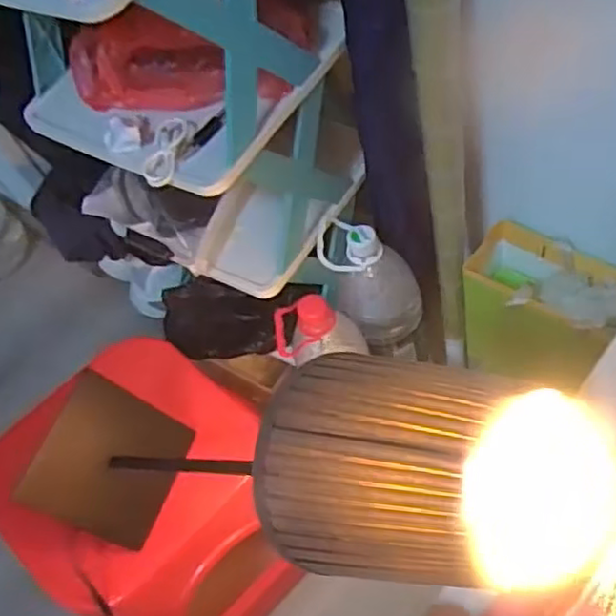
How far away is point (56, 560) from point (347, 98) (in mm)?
531

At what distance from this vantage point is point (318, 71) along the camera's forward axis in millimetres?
649

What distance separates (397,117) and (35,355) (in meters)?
0.687

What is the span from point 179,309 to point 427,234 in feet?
1.141

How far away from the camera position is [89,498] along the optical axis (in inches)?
23.74

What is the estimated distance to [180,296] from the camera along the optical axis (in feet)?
3.018

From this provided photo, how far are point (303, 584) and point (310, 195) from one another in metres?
0.474

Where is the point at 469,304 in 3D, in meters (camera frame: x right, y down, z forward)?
(0.204, -0.003, 0.799)

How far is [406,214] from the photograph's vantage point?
758mm

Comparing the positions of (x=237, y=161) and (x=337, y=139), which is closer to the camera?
(x=237, y=161)

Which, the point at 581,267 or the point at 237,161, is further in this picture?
the point at 581,267

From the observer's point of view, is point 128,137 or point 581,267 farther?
point 581,267

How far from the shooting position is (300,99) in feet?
2.101

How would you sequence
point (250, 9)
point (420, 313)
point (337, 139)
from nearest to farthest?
point (250, 9)
point (337, 139)
point (420, 313)

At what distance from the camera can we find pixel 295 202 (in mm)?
685

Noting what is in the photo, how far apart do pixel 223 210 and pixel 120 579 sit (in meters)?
0.385

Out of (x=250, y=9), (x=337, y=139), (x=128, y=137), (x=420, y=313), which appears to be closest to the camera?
(x=250, y=9)

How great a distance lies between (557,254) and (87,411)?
0.529 m

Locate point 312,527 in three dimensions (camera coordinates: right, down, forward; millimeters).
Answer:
(4, 128, 374)

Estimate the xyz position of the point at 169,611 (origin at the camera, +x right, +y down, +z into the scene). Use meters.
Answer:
(-0.133, 0.302, 0.657)

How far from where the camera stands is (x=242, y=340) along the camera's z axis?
2.795 ft

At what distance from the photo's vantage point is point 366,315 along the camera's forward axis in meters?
0.799

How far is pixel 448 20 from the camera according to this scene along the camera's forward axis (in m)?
0.590
